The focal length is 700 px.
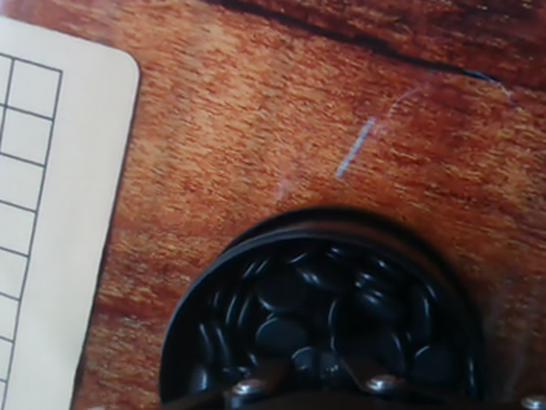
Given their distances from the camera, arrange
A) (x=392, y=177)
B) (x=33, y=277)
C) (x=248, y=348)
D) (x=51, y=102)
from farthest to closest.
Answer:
(x=33, y=277), (x=51, y=102), (x=392, y=177), (x=248, y=348)

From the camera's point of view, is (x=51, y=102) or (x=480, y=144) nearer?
(x=480, y=144)

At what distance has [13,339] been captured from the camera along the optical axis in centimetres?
35.7

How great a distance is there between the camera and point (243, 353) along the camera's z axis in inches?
10.92

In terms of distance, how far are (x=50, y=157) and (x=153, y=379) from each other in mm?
116

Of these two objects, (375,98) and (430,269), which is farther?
(375,98)

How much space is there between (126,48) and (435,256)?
6.40 inches

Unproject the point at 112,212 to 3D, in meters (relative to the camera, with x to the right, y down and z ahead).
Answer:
(-0.074, 0.003, 0.331)

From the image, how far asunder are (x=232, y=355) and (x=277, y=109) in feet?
0.343

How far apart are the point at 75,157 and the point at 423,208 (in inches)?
6.29

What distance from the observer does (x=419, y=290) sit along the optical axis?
0.257 metres

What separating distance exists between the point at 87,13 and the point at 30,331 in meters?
0.155

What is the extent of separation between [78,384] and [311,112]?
0.177 m

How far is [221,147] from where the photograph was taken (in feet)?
1.024

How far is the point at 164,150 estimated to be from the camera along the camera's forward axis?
1.045ft

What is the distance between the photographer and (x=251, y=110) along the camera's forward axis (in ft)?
1.003

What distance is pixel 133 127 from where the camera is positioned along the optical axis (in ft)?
1.049

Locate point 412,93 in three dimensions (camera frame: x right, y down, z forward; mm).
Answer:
(58, -47, 288)

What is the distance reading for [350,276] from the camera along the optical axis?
267 millimetres

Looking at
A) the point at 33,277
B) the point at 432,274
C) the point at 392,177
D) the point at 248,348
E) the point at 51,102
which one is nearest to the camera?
the point at 432,274

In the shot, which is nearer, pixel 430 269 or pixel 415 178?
pixel 430 269

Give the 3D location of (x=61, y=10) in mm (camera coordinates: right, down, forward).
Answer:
(-93, -86, 316)

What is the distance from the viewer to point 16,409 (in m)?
0.365
